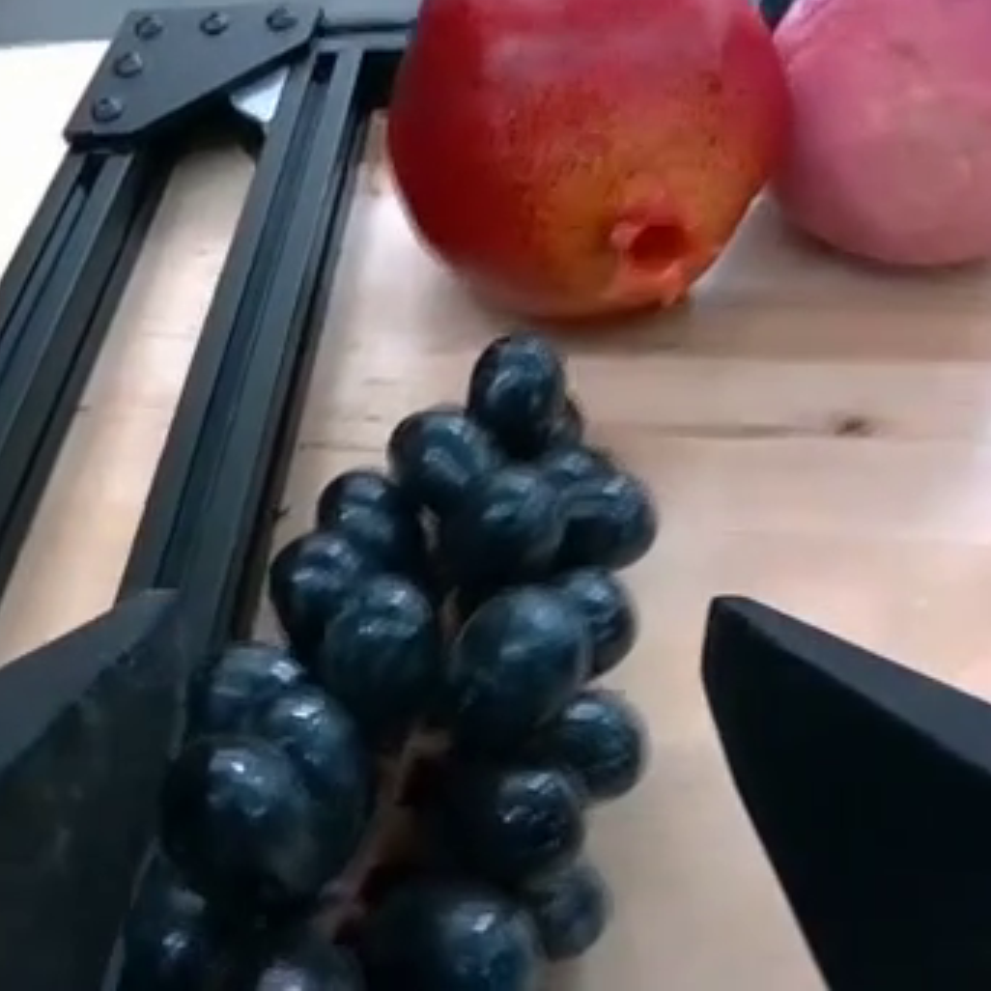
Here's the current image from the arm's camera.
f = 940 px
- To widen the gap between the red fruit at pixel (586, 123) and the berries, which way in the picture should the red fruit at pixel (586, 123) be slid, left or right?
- right
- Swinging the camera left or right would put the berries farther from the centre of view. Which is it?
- right
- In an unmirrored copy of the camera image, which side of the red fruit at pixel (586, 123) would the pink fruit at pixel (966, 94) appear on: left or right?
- right
